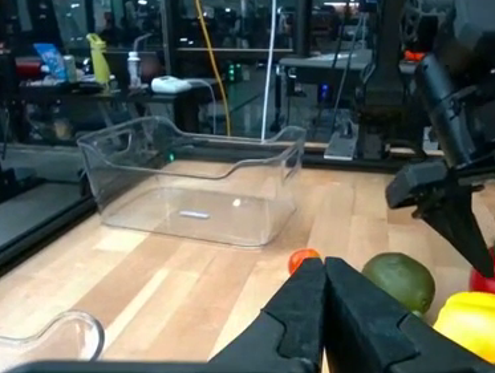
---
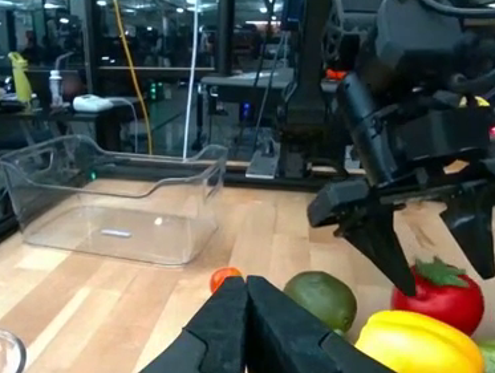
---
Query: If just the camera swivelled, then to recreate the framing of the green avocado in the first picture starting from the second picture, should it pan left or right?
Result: left
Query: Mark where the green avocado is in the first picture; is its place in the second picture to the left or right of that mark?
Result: left
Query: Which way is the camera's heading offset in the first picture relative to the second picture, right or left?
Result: left
